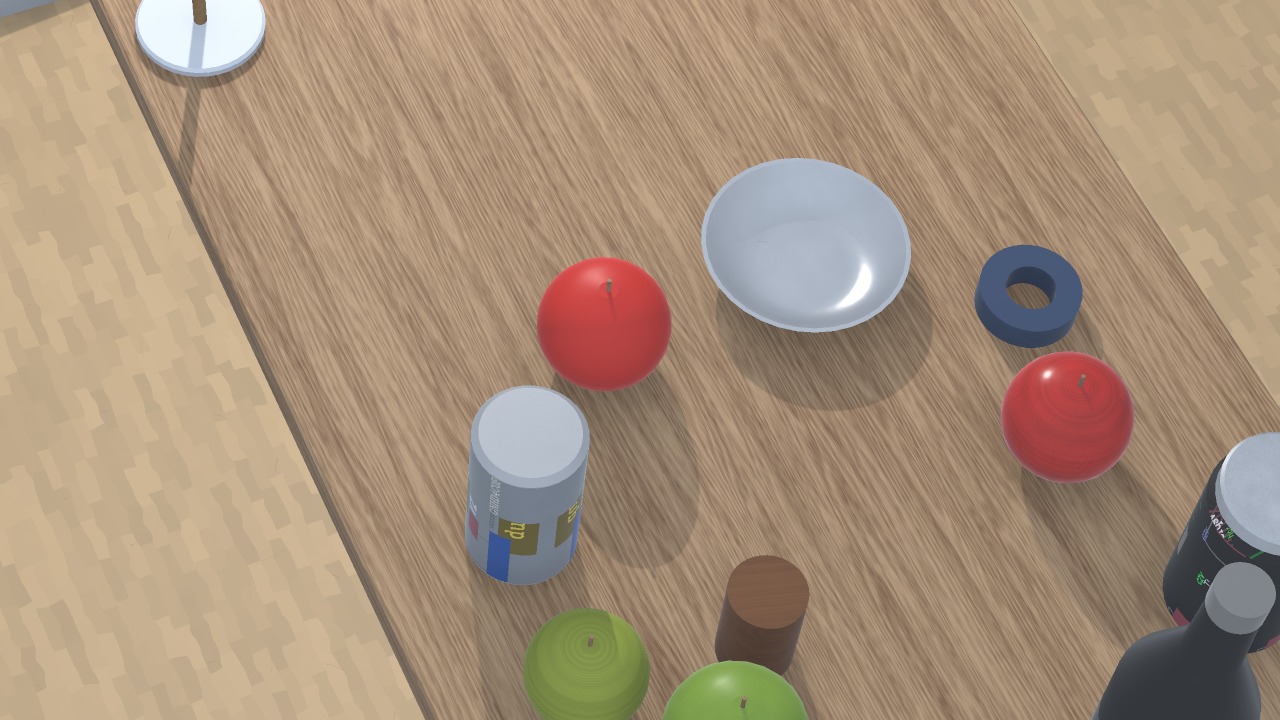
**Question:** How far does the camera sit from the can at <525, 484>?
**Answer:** 160 centimetres

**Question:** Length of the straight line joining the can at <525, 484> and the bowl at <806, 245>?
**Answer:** 33 centimetres

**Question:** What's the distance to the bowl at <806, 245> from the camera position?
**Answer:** 184 centimetres

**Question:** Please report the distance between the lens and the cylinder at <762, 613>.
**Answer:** 162 centimetres

